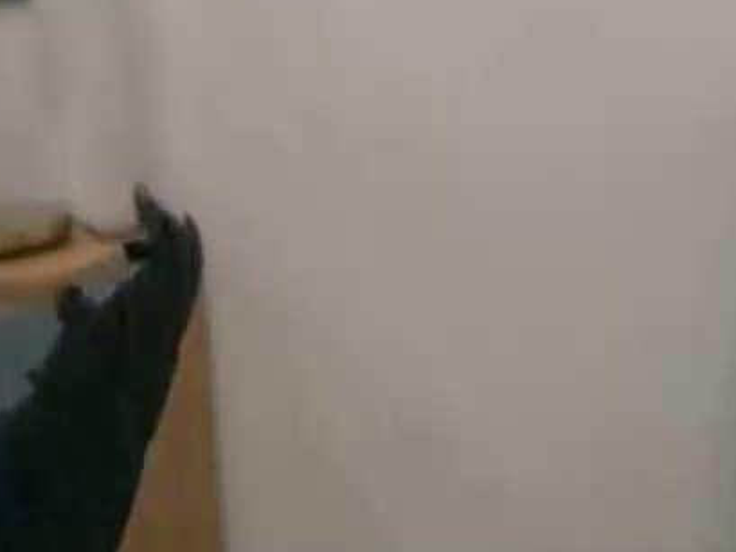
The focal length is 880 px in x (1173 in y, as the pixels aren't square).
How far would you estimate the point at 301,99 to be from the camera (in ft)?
4.027

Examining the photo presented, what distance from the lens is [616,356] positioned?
45.78 inches

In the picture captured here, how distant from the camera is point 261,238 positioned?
1.264 m

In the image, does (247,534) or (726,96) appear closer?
(726,96)

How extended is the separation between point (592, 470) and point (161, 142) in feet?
2.301

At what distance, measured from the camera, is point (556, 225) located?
116.2cm

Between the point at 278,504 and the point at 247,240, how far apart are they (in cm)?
29.3

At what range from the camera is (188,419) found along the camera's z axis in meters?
1.227

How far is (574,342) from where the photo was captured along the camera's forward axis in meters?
1.174

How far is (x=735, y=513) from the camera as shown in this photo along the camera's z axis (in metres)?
1.149

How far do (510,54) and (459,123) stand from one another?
0.097m

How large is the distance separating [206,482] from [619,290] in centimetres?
61.3

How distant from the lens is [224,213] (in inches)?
50.14

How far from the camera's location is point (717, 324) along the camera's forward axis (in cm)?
112.4

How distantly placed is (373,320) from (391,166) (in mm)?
166

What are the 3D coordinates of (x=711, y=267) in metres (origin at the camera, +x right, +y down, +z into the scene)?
(0.461, -0.009, 1.117)

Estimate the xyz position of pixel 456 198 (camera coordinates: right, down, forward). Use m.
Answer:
(0.124, -0.081, 1.191)

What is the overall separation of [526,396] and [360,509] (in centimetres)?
27.2

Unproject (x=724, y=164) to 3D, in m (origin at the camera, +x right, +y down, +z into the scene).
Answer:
(0.471, -0.111, 1.096)
